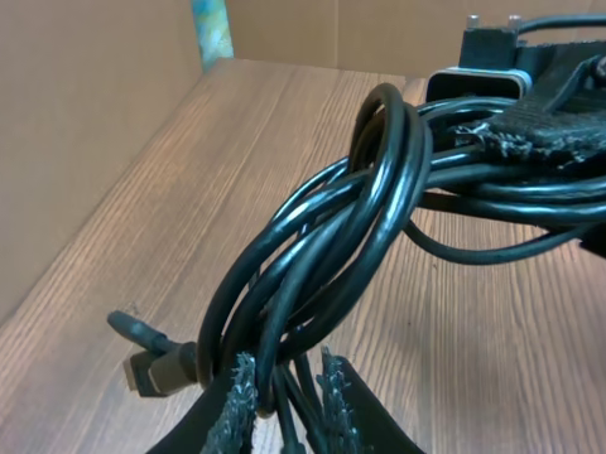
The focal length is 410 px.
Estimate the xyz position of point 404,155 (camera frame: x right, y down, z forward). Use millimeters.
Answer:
(22, -16, 90)

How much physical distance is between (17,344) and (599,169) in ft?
1.72

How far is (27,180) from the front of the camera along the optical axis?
45.3cm

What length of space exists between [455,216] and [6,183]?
52.5 centimetres

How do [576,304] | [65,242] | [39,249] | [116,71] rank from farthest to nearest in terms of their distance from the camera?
[116,71] > [65,242] > [39,249] > [576,304]

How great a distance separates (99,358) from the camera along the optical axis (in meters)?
0.42

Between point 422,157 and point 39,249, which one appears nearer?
point 422,157

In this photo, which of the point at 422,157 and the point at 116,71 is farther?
the point at 116,71

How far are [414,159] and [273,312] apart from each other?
46mm

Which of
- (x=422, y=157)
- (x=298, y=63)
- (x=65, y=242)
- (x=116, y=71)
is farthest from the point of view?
(x=298, y=63)

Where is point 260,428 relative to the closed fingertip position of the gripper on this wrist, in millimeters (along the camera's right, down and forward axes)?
(-36, 150, 277)

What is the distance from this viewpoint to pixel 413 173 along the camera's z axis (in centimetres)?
8.8

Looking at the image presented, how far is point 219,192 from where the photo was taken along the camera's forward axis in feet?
1.90

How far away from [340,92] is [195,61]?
279mm

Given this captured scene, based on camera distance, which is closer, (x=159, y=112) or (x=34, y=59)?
(x=34, y=59)

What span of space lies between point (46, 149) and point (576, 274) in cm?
63.0

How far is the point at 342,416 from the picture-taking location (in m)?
0.07

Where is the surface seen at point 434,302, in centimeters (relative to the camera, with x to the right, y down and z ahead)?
(14.5, 8.3, 45.3)

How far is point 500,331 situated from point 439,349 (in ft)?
0.23

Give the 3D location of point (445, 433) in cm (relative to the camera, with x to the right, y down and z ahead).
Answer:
(12.7, 18.4, 36.6)

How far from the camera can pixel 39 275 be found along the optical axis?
1.604ft

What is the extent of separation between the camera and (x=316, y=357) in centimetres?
41.7

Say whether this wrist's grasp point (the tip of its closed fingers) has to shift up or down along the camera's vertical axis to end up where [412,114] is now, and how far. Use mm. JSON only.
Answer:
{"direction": "up", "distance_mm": 60}

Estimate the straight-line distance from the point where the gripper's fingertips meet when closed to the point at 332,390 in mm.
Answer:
20

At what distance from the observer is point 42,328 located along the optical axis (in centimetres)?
44.5

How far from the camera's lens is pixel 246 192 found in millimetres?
577

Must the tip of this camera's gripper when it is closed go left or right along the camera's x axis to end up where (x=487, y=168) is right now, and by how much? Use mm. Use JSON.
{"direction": "right", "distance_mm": 47}
